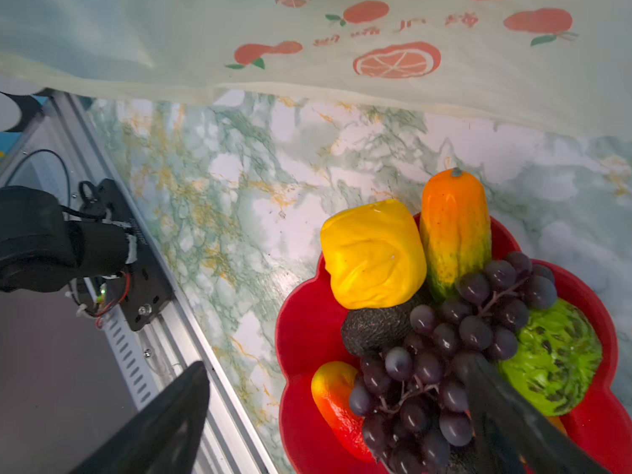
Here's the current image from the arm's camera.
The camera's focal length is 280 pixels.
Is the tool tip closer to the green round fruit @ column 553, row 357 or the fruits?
fruits
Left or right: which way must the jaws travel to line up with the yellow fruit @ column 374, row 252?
right
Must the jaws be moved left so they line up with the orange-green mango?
no
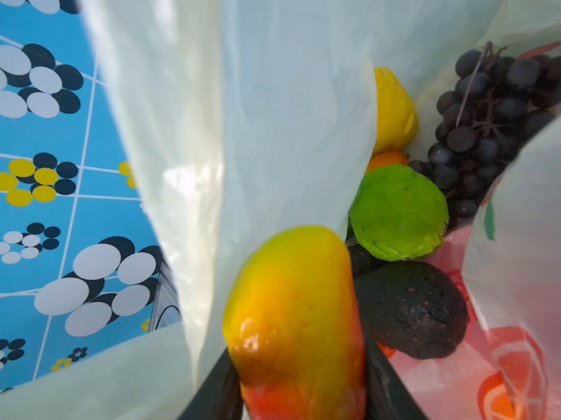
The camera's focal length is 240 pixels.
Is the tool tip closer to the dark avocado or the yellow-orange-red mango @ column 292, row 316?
yellow-orange-red mango
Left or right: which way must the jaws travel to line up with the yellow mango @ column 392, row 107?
right
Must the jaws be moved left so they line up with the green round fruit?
no
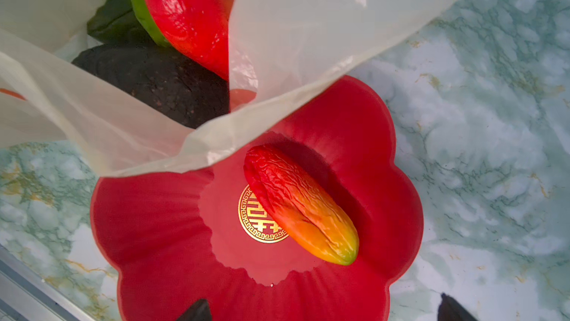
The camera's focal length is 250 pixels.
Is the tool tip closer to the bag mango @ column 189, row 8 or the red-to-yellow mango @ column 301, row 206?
red-to-yellow mango
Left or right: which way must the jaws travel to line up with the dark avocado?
left
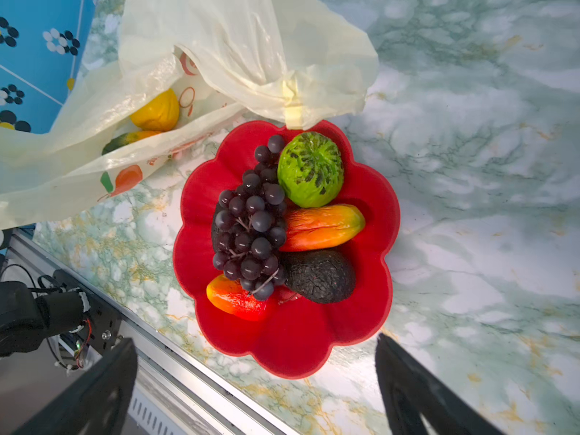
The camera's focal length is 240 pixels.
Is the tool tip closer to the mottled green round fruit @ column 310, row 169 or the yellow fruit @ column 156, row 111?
mottled green round fruit
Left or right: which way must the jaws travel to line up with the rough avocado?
right
